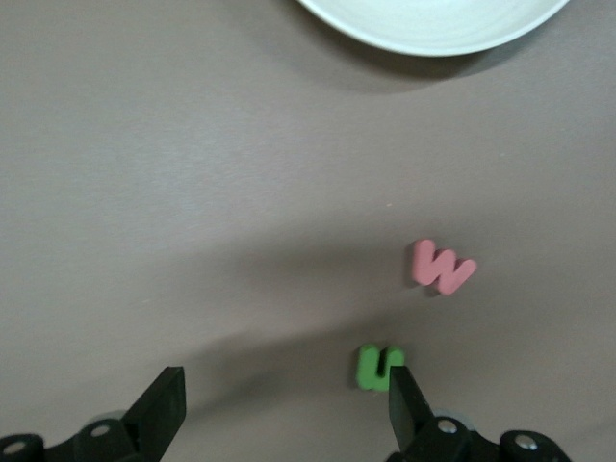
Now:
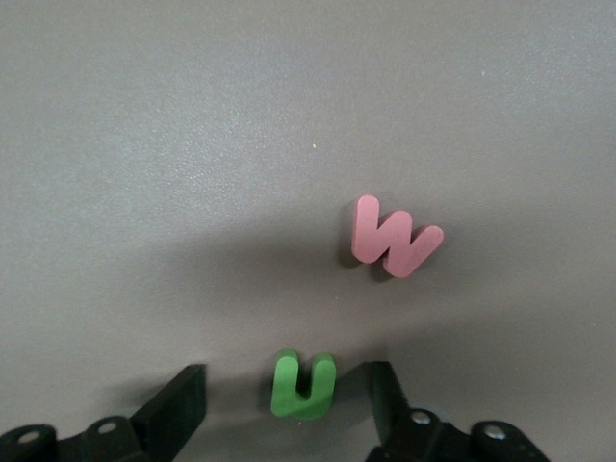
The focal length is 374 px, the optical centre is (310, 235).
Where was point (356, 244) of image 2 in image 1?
[417, 272]
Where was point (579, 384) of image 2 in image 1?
[569, 369]
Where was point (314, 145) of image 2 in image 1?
[389, 204]
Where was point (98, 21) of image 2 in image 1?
[246, 121]
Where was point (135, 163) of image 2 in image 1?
[268, 216]
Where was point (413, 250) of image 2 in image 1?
[455, 276]
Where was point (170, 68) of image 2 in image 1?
[293, 152]
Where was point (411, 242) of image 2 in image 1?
[454, 270]
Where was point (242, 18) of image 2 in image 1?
[342, 118]
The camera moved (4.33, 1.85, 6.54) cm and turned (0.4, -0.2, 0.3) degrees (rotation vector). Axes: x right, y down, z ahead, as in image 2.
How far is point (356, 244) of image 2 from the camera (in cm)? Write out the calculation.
In image 1: (417, 272)
Lens distortion: small
Without the rotation = (417, 272) rotated by (-0.4, 0.2, -0.3) degrees = (419, 274)
Parallax in x = 419 − 356 = 63 px
Pixels from centre = 419 − 310 = 109 px
Depth = (focal length × move right − pixels from centre × move ahead) / parallax = (374 × 4.33 − 109 × 6.54) / 63 = (1619.42 − 712.86) / 63 = 906.56 / 63 = 14.4 cm
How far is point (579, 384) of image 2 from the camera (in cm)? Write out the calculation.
In image 1: (569, 369)
Lens distortion: small
Without the rotation = (569, 369) rotated by (-0.4, 0.2, -0.3) degrees = (572, 371)
Parallax in y = 371 − 384 = -13 px
Pixels from centre = 371 − 235 = 136 px
Depth = (focal length × move down − pixels from centre × move ahead) / parallax = (374 × 1.85 − 136 × 6.54) / (-13) = (691.9 − 889.44) / (-13) = -197.54 / (-13) = 15.2 cm
